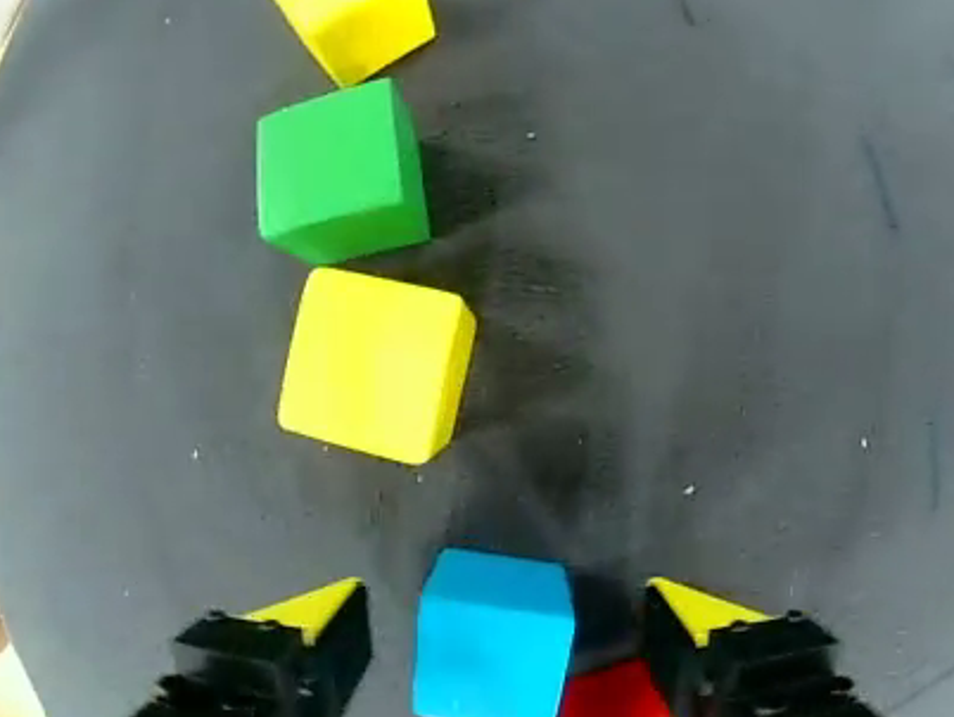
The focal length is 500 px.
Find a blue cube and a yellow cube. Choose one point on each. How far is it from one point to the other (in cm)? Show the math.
Blue cube: pixel (494, 613), depth ≈ 8.7 cm
Yellow cube: pixel (378, 359), depth ≈ 8.3 cm
Difference across the image ≈ 5.0 cm
Depth difference = 8.7 - 8.3 = 0.4 cm
Straight-line distance = √(difference across the image² + depth difference²) = √(5.0² + 0.4²) = 5.0 cm
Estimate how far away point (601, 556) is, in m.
0.115
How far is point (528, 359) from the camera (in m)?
0.113
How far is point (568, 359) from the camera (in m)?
0.113
